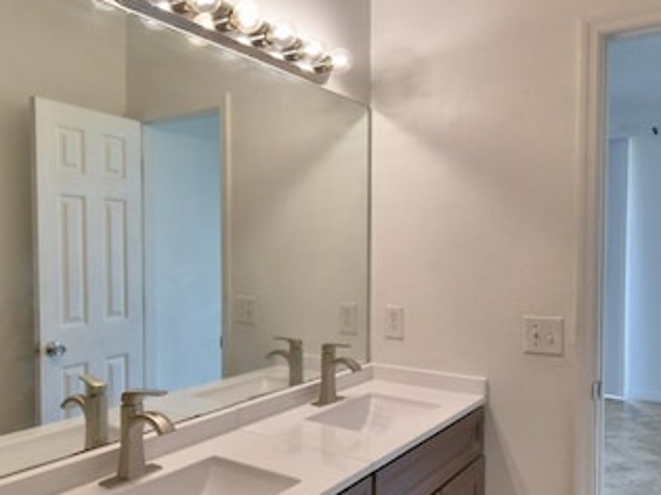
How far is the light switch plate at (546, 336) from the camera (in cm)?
185.6
